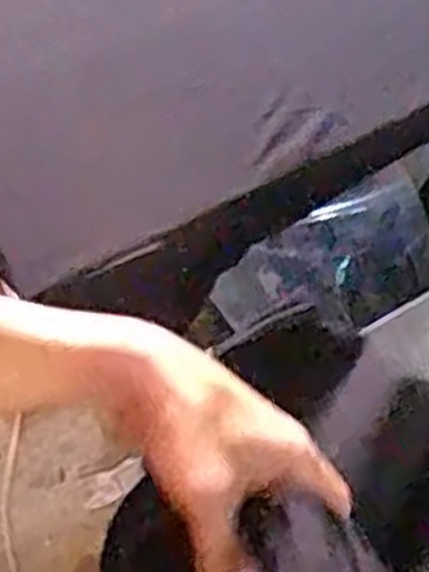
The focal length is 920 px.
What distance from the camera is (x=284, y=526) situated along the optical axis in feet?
1.436

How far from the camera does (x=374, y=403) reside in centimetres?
53.9

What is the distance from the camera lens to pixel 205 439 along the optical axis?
17.22 inches

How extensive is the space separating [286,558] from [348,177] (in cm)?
42.7

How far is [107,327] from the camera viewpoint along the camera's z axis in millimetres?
458

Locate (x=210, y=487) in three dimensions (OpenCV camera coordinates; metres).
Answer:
(-0.001, 0.089, 0.433)

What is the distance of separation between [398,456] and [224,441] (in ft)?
0.425

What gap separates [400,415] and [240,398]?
12.3cm

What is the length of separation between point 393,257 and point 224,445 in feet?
2.976

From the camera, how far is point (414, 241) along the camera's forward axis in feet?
4.254

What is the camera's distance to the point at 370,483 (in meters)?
0.519

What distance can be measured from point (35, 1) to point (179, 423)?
1.679 feet

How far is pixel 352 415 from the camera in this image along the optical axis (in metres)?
0.538

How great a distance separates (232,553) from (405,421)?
0.143m

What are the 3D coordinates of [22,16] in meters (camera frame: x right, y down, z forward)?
(-0.169, -0.237, 0.805)

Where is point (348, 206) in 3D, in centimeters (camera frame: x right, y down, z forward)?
(18.6, -10.9, 126.5)

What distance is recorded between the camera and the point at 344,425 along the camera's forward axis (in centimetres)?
53.4

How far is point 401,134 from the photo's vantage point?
78.4cm
